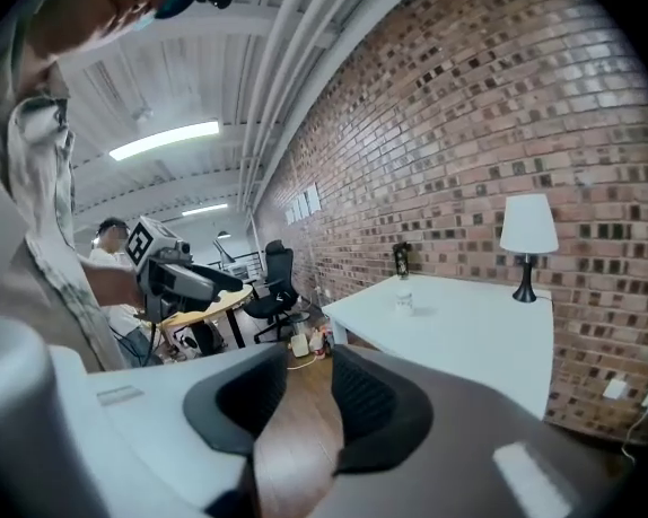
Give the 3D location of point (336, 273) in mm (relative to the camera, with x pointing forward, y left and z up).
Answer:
(1785, -137, -154)

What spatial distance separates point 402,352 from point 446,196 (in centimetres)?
72.4

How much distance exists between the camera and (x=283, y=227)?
2.975 meters

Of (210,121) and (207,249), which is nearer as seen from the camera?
(210,121)

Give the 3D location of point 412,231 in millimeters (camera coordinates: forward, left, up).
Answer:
(919, -509, 155)

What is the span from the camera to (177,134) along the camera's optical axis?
1132 mm

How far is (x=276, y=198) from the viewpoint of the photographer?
2996 millimetres

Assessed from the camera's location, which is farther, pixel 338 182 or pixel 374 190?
pixel 338 182

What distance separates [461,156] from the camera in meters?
0.573

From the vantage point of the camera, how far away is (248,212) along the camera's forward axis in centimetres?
447.0

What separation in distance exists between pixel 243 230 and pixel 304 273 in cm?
299.3

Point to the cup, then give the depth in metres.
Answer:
(404, 300), 0.560 metres

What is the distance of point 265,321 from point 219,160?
314.0cm

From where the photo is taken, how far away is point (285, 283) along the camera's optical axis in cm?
192.8

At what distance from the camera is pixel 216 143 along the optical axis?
1955mm

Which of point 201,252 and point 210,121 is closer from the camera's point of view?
point 210,121

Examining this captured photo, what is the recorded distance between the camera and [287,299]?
1917 mm

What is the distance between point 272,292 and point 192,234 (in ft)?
11.910
